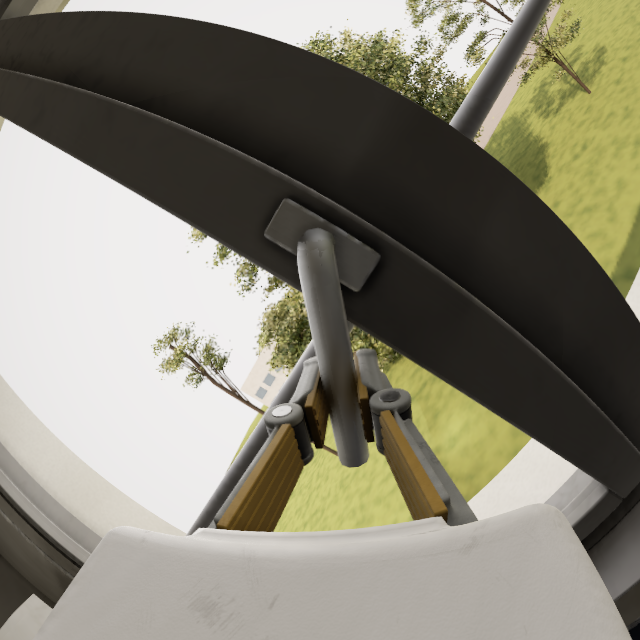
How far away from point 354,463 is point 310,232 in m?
0.125

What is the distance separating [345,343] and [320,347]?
0.039ft

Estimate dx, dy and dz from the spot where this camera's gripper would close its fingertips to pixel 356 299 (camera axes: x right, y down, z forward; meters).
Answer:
(0.011, -0.049, 0.029)

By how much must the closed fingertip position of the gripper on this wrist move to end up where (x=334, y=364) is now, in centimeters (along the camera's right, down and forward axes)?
(-0.6, -1.5, -2.4)

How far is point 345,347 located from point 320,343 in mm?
12

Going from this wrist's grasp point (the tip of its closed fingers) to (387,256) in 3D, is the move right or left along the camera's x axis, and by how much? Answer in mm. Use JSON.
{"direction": "right", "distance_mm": 30}

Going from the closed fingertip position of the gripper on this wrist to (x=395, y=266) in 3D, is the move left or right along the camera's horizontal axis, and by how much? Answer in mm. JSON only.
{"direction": "right", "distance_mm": 35}

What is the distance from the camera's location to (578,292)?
0.215 metres

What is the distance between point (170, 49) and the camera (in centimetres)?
19.0

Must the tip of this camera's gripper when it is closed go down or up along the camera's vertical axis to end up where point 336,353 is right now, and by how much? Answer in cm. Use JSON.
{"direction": "up", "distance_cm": 2.0}

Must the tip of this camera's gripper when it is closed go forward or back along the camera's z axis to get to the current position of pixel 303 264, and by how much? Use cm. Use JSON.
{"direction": "back", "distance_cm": 3.2}

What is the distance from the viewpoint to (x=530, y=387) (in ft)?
0.662

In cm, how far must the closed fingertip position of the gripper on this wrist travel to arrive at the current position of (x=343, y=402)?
2.0

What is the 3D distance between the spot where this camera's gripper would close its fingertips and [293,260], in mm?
84

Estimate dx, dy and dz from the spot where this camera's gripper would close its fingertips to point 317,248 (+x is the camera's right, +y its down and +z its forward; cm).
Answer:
(-1.4, -6.7, -3.3)

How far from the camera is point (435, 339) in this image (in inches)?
7.85

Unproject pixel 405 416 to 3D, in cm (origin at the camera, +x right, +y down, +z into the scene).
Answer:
(3.3, 3.8, 11.4)

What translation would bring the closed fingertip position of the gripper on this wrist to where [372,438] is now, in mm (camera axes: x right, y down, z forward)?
(11, 17, -38)

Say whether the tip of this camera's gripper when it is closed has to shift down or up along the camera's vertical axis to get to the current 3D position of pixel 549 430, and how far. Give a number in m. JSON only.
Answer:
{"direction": "down", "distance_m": 0.063}

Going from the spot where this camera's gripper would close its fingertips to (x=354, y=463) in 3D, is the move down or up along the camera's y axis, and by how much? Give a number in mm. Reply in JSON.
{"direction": "down", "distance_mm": 44}
